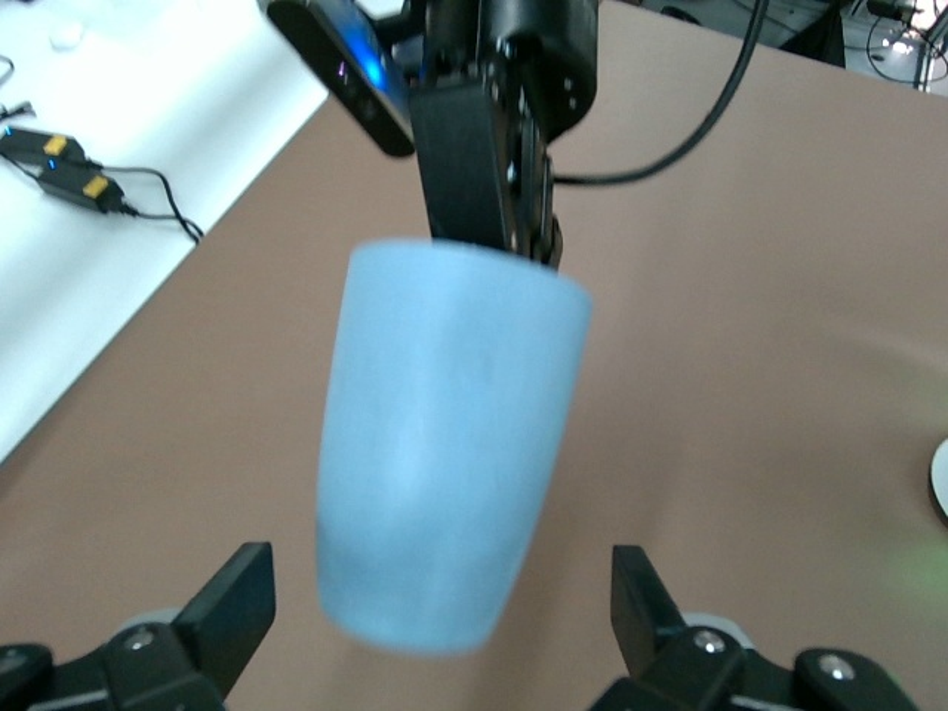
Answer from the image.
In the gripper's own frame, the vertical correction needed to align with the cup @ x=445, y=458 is 0.026 m up.
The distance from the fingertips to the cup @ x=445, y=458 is 0.044 m.
